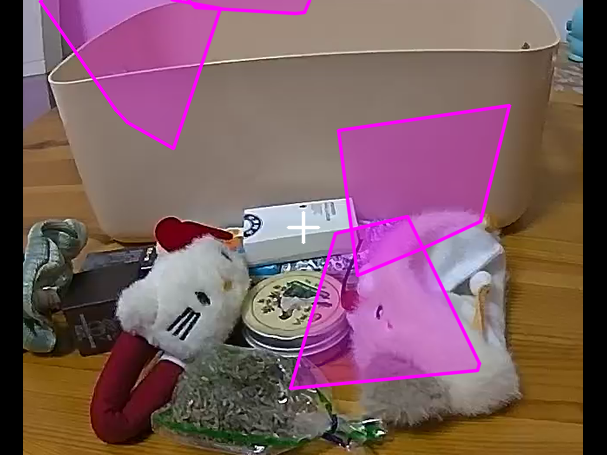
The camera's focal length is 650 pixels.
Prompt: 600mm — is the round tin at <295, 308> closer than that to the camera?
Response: Yes

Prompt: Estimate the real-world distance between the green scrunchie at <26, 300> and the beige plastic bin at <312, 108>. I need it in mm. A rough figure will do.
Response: The beige plastic bin at <312, 108> lies at a distance from the green scrunchie at <26, 300> of about 173mm.

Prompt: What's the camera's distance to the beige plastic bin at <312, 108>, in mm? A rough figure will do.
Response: In camera coordinates, the beige plastic bin at <312, 108> has a depth of 328mm.

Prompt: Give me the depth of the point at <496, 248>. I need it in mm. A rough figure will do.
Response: The distance from the camera to the point at <496, 248> comes out to 293mm.

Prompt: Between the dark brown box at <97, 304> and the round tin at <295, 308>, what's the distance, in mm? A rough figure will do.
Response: The vector from the dark brown box at <97, 304> to the round tin at <295, 308> has a length of 100mm.

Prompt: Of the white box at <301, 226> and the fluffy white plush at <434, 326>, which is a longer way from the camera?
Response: Seen from the camera, of the white box at <301, 226> and the fluffy white plush at <434, 326> the further one is the white box.

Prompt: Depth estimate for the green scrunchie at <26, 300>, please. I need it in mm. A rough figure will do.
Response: From the viewpoint of this photo, the green scrunchie at <26, 300> is 311mm away.

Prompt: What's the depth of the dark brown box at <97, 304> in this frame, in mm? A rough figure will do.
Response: The camera is separated from the dark brown box at <97, 304> by 312mm.

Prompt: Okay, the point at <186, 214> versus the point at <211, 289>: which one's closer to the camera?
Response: In this photo, of the point at <186, 214> and the point at <211, 289>, the one closer to the camera is the point at <211, 289>.

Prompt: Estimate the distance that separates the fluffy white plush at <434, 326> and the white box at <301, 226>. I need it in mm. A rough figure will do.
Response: The Euclidean distance from the fluffy white plush at <434, 326> to the white box at <301, 226> measures 104mm.

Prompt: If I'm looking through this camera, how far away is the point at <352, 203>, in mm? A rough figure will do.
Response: The range from the camera to the point at <352, 203> is 346mm.

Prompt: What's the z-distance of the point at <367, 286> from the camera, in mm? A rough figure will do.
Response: In this image, the depth of the point at <367, 286> is roughly 277mm.

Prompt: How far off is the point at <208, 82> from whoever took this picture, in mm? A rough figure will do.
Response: Seen from the camera, the point at <208, 82> lies at a depth of 326mm.

